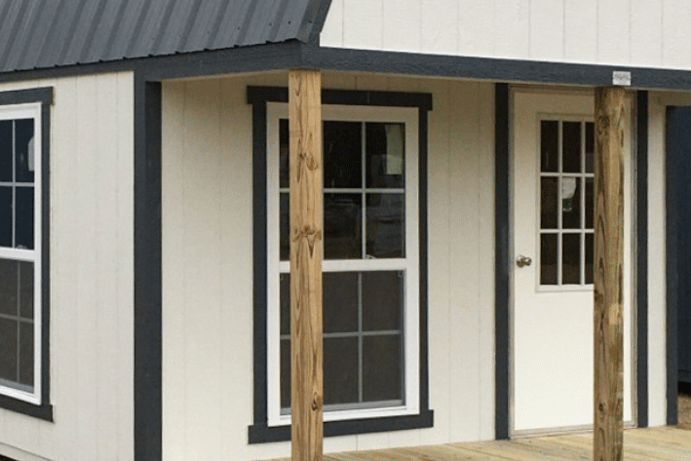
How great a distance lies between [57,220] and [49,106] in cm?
55

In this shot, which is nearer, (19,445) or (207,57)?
(207,57)

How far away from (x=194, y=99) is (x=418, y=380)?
1.72 meters

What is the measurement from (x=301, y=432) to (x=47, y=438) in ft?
7.19

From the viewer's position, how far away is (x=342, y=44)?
18.3 feet

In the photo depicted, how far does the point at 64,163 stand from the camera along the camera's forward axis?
23.1 ft

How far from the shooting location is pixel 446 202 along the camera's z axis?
727cm

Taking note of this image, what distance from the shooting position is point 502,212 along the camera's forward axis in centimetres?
743

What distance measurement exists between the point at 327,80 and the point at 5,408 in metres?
2.41

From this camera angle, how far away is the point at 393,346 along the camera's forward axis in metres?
7.08

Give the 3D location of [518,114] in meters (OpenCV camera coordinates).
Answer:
(0.85, -0.58, 7.53)

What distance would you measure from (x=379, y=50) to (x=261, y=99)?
1.12m

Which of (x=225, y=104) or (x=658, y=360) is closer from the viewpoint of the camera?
(x=225, y=104)

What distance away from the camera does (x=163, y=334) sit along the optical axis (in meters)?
6.43

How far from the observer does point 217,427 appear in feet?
21.6

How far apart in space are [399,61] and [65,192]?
6.75 feet

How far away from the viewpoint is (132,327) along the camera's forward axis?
6458 mm

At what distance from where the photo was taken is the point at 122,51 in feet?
21.4

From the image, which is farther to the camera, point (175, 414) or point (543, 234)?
point (543, 234)

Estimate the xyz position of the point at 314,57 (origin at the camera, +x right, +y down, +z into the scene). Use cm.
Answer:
(-11, -63, 547)

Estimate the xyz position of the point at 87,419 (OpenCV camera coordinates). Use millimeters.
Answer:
(-1176, 861, 6828)
